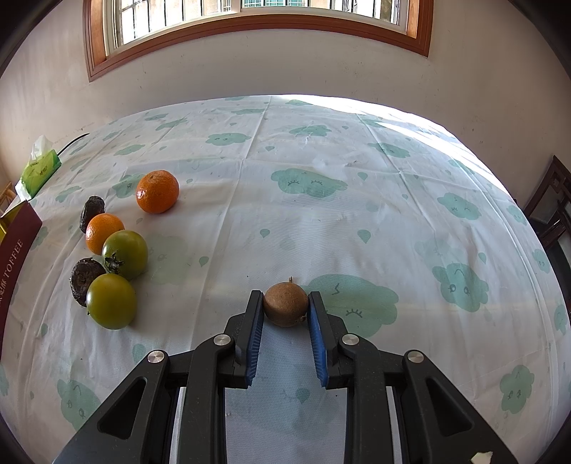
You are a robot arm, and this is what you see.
From the camera's viewpoint, the farther of the point at <121, 237> and the point at <297, 68> is the point at <297, 68>.
The Euclidean distance from the point at <366, 264> to the point at <238, 202> measures 0.116 m.
The depth gap between the point at <442, 315> and the farther point at <238, 202> is 0.067 m.
Along the camera's viewing axis, the point at <366, 264> is 0.145 m out.
The point at <453, 141> has a depth from the camera of 0.346 m.
The z-distance from the camera to the point at <318, 70> is 0.620 m.
